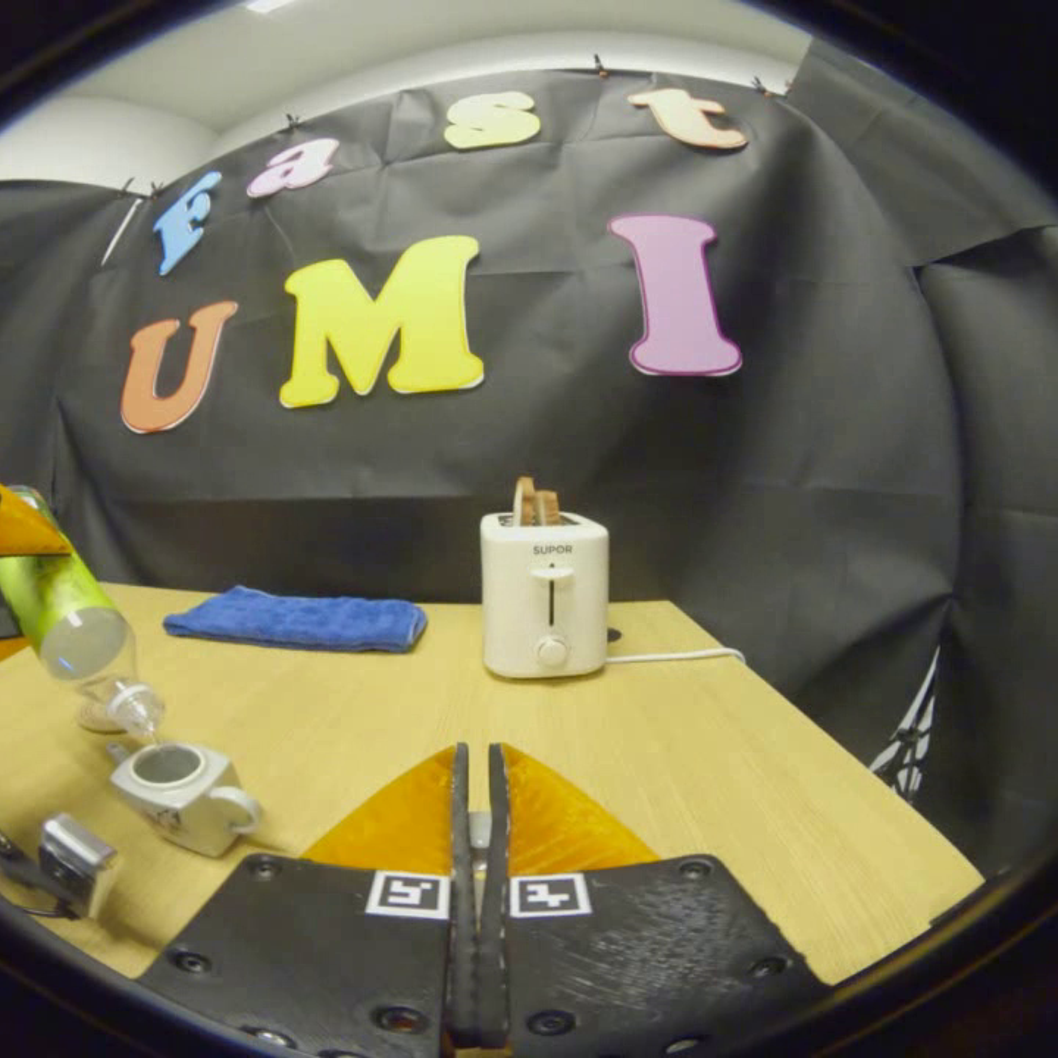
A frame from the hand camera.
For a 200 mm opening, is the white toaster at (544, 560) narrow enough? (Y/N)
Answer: Y
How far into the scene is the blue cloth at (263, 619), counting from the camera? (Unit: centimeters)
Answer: Maybe 55.5 cm.
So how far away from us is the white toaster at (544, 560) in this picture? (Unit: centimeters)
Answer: Close to 42.0 cm.
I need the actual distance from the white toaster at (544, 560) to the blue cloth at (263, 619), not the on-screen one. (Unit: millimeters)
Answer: roughly 384 mm
